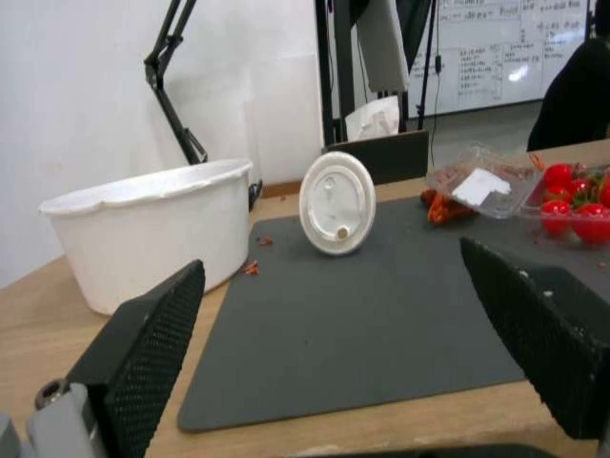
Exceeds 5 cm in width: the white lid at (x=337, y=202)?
yes
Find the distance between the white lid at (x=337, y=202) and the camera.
Around 34.3 cm.
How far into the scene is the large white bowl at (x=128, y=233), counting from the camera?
Close to 27.0 cm.
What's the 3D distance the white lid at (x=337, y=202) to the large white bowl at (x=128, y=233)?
It's about 20.6 cm.
